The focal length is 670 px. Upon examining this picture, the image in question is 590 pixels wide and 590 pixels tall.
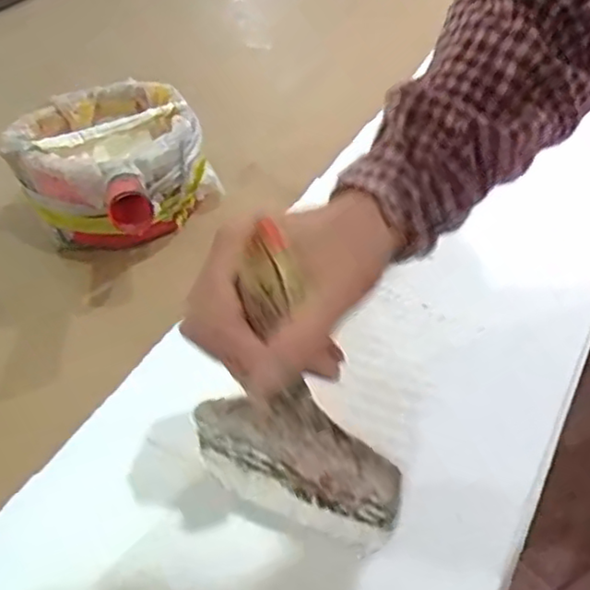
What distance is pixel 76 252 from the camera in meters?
0.707

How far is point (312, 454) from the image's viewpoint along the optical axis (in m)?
0.351

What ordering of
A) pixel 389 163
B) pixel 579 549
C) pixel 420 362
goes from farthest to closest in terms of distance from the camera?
pixel 579 549, pixel 420 362, pixel 389 163

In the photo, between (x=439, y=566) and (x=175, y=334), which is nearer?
(x=439, y=566)

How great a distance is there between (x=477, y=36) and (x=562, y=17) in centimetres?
4.7

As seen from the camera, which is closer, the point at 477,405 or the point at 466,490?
the point at 466,490

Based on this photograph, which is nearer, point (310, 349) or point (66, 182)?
point (310, 349)

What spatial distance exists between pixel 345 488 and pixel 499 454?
135 mm

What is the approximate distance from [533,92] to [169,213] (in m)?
0.423

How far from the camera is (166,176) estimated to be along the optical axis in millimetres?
655

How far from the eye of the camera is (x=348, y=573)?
1.253ft

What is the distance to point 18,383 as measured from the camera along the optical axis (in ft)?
1.889

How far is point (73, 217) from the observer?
26.87 inches

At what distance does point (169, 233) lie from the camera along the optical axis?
0.723 m

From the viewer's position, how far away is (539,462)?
0.432 m

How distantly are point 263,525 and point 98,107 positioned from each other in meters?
0.555

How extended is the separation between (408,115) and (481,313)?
0.246m

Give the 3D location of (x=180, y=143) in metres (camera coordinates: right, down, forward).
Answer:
(-0.114, -0.150, 0.662)

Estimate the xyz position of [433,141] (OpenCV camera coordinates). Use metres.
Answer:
(0.068, -0.076, 0.333)

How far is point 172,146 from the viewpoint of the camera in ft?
2.143

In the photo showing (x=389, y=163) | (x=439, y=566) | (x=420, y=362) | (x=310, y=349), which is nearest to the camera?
(x=310, y=349)

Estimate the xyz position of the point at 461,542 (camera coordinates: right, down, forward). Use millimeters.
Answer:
(95, 142, 390)

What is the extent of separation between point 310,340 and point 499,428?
0.726ft
